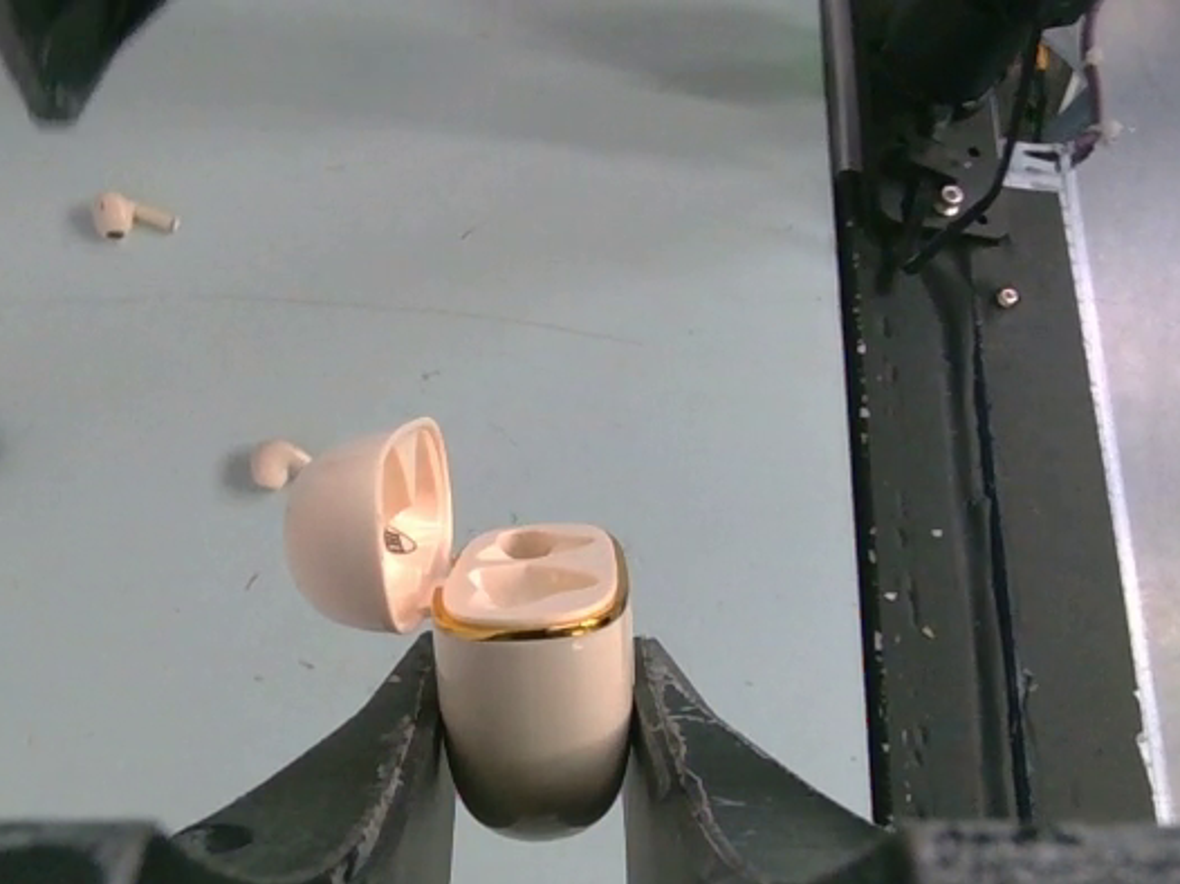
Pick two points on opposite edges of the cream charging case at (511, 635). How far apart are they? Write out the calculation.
Real size ≈ 4.8 cm
Endpoints: (360, 439), (620, 776)
Size in the image = sqrt((620 - 360)^2 + (776 - 439)^2) = 426 px
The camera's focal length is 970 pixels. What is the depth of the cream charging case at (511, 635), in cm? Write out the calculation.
Depth = focal length * real size / size in the image = 970 * 4.8 / 426 = 10.9 cm
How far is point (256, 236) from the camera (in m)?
0.40
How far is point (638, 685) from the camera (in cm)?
12.1
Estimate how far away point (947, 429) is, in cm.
43.2
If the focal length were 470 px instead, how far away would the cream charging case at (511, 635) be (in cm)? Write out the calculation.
Depth = focal length * real size / size in the image = 470 * 4.8 / 426 = 5.3 cm
